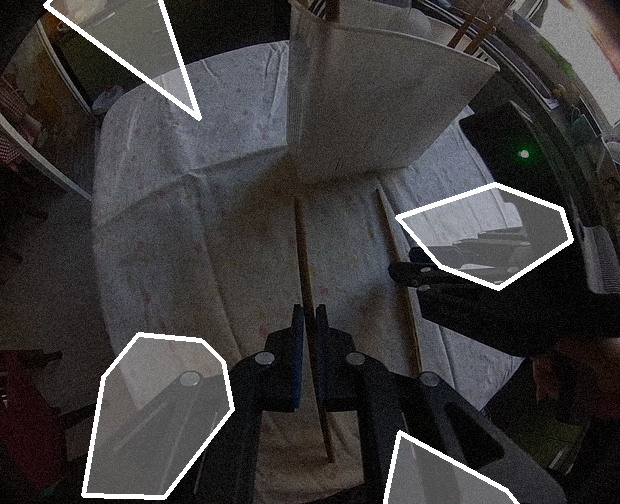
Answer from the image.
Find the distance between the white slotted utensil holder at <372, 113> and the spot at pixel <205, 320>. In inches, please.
8.0 inches
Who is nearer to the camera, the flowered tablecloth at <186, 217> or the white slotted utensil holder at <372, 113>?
the white slotted utensil holder
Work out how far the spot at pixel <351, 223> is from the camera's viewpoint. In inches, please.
8.5 inches
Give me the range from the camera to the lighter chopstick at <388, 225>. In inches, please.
8.6 inches
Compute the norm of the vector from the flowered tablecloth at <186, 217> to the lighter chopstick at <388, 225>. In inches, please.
7.5 inches
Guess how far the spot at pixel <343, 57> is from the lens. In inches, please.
3.3 inches
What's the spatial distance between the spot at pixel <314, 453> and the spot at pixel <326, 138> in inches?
10.4 inches
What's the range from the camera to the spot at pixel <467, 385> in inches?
7.5 inches
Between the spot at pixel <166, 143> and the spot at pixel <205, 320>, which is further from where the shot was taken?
the spot at pixel <166, 143>
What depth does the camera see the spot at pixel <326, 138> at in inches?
6.0 inches
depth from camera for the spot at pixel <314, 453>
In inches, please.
6.5 inches
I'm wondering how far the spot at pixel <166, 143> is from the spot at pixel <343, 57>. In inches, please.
8.9 inches
